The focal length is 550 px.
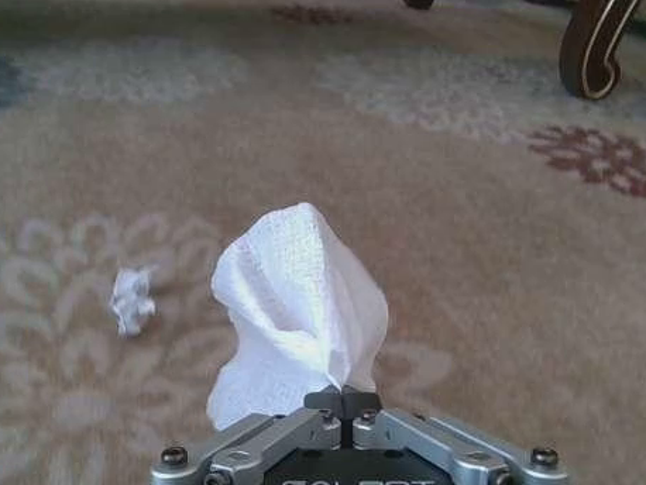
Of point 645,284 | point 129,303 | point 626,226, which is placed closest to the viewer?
point 129,303

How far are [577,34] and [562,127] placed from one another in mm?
202

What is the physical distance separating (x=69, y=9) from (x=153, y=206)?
828 millimetres

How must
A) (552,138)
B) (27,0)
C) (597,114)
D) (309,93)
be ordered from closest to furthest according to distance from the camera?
(552,138) < (309,93) < (597,114) < (27,0)

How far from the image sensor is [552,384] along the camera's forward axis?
359 millimetres

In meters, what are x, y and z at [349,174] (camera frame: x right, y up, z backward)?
(0.027, 0.072, -0.594)

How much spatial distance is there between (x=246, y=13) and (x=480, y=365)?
1063 millimetres

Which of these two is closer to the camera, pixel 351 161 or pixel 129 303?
pixel 129 303

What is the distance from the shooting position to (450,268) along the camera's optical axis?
1.514 feet

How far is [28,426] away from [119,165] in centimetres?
32.7

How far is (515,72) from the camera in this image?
1.026 metres

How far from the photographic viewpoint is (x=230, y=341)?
362 millimetres

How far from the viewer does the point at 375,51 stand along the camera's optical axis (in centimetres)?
104.9

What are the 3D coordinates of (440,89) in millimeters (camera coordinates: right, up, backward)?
(185, 240, -887)

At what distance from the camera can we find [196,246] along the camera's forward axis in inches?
17.82

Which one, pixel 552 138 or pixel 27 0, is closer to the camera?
pixel 552 138

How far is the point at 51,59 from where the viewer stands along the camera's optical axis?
0.830 meters

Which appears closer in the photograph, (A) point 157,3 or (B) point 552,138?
(B) point 552,138

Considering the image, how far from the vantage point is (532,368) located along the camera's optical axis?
1.210ft

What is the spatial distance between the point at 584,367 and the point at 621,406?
0.035 meters

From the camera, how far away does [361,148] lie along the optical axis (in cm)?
65.7

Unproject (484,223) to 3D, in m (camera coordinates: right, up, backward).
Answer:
(0.155, 0.018, -0.535)

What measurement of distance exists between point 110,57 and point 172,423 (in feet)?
2.384
